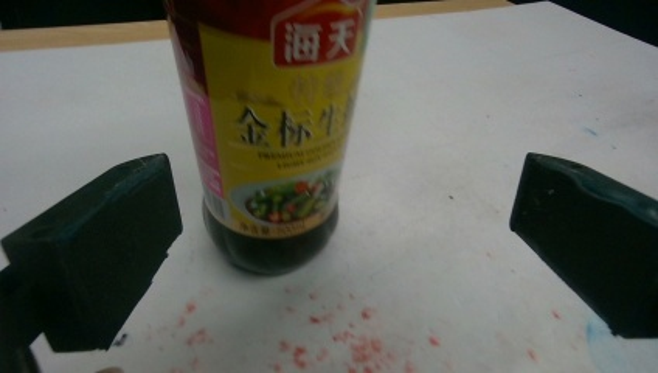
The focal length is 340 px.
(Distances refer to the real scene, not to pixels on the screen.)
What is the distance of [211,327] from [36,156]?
18.2 cm

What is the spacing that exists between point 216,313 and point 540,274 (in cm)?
20.4

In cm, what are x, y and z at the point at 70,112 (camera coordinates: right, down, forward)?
(-21.2, -6.1, 27.4)

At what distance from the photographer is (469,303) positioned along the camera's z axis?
0.20m

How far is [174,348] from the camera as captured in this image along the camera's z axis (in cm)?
16.2

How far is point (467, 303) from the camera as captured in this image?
205mm

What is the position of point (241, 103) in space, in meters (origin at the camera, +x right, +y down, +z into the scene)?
(-0.033, -0.031, 0.126)

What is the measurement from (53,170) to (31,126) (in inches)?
2.27

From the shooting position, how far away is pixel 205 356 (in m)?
0.16

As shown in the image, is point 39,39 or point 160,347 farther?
point 39,39

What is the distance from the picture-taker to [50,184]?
21.9cm

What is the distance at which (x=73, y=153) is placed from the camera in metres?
0.24

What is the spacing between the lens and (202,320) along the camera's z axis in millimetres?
176

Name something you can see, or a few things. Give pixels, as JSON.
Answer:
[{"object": "bottle", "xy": [272, 140]}]

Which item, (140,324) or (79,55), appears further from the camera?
(79,55)

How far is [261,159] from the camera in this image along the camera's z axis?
145mm

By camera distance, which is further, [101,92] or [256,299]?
[101,92]

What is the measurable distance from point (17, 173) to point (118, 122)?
78mm
